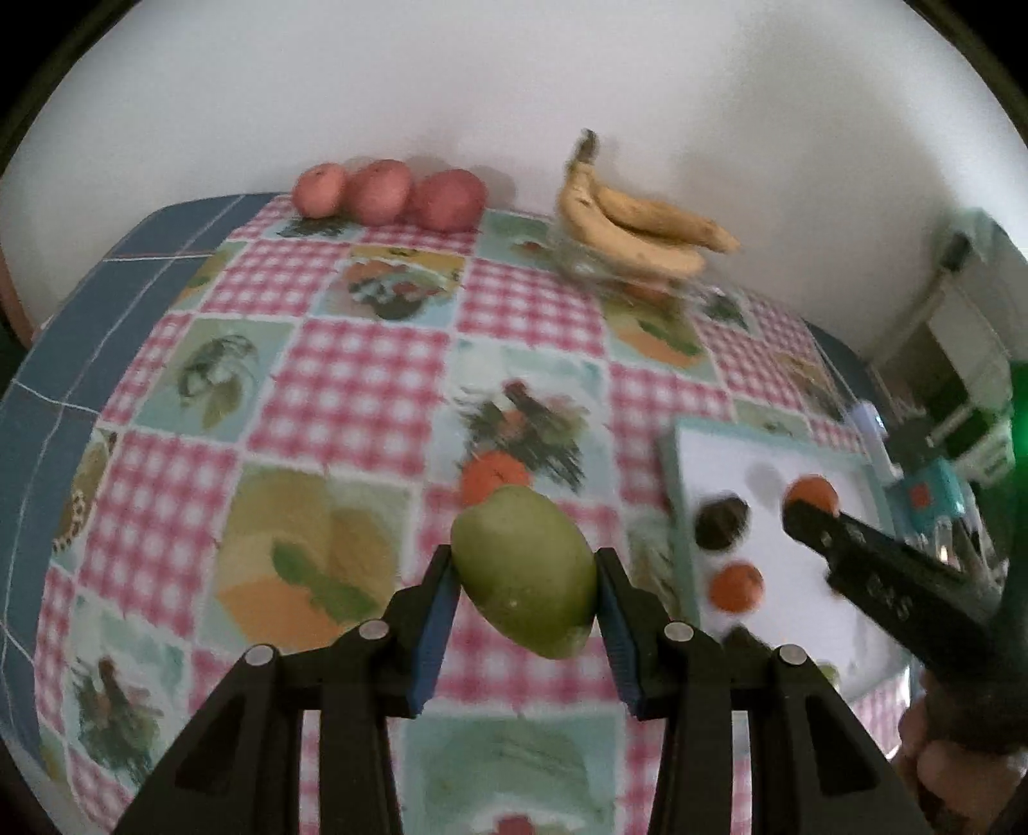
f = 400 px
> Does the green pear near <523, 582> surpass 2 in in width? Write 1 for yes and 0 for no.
0
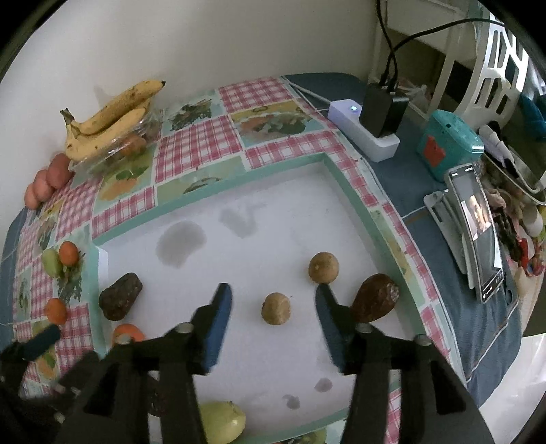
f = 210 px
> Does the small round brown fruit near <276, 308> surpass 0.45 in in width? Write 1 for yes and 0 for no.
1
